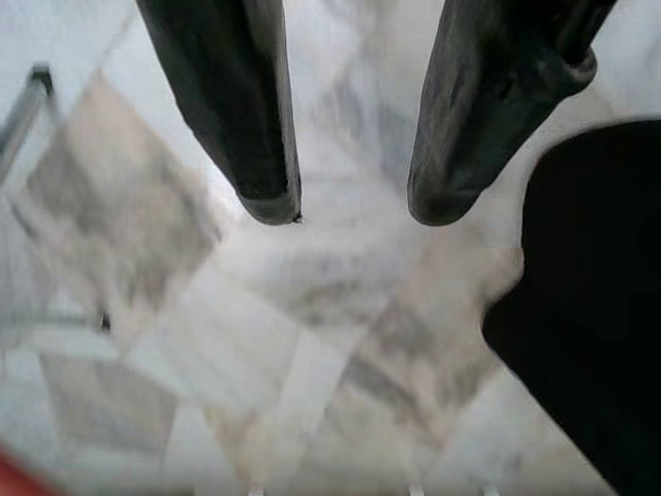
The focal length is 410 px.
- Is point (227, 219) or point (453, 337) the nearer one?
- Point (227, 219).
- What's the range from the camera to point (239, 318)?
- 82.1 cm.
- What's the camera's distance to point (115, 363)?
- 85.3 cm.
